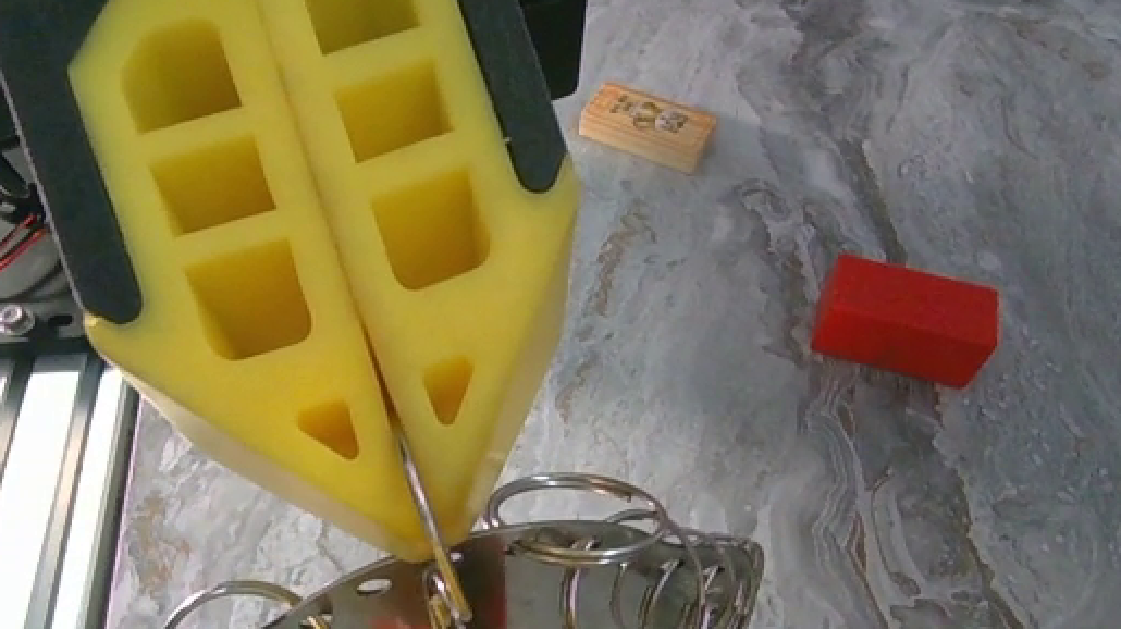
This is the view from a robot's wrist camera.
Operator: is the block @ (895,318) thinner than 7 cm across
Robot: yes
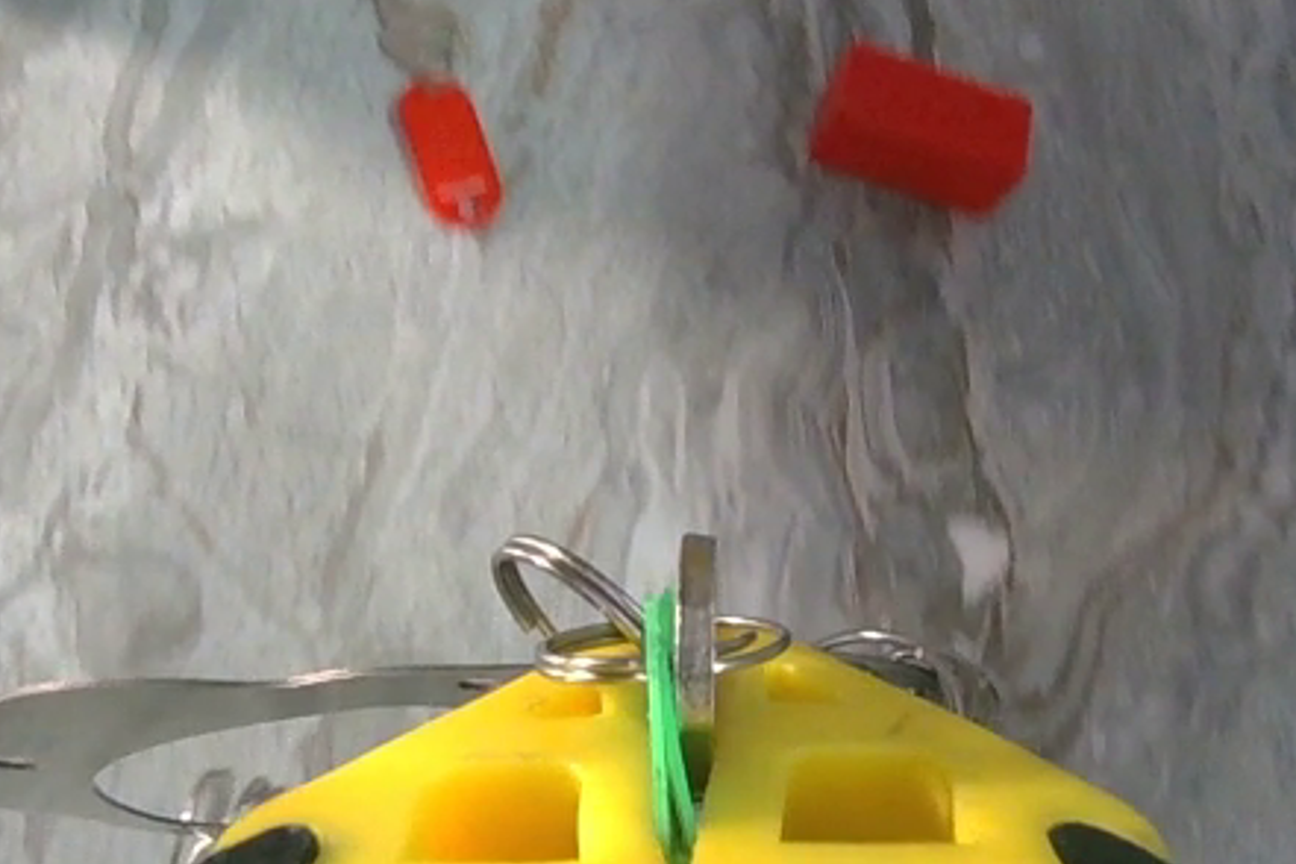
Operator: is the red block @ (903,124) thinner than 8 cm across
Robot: yes
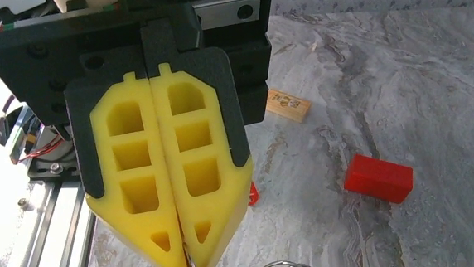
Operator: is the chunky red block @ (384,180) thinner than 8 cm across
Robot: yes
